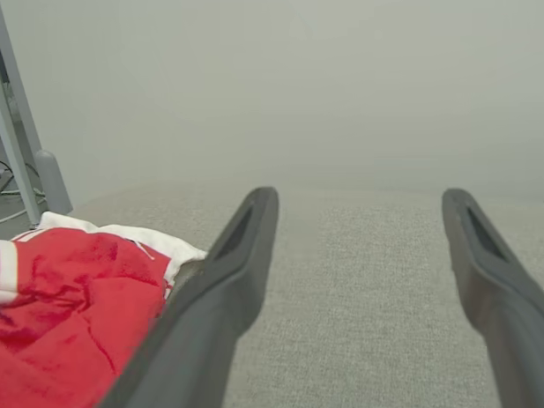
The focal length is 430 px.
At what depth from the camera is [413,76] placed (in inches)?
24.81

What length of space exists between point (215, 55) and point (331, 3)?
0.693 feet

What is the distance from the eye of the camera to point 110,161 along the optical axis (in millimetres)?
905

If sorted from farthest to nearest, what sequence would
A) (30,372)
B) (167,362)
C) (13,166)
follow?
(13,166), (30,372), (167,362)

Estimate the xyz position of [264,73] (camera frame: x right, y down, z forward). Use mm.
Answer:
(-13, -212, 710)

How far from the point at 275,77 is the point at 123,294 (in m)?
0.518

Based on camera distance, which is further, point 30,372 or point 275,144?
point 275,144

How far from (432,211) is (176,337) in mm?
376

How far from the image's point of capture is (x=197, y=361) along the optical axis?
0.071 m

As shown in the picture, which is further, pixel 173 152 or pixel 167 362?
pixel 173 152

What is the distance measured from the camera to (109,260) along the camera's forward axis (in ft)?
0.957

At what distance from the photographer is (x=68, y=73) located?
83.2 cm

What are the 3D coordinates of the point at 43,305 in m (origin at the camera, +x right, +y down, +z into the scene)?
(-0.126, 0.057, 0.281)

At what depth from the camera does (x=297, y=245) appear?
36.9cm

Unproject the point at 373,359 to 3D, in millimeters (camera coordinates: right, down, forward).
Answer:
(60, 93, 256)

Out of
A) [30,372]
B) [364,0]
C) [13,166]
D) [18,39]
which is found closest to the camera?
[30,372]

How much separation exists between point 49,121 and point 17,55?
12.4 cm

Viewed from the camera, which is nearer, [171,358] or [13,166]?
[171,358]

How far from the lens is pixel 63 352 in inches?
9.48

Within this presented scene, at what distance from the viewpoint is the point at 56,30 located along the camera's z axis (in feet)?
2.608

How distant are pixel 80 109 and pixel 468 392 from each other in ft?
2.713

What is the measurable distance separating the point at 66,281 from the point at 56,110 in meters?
0.691

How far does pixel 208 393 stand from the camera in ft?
0.236
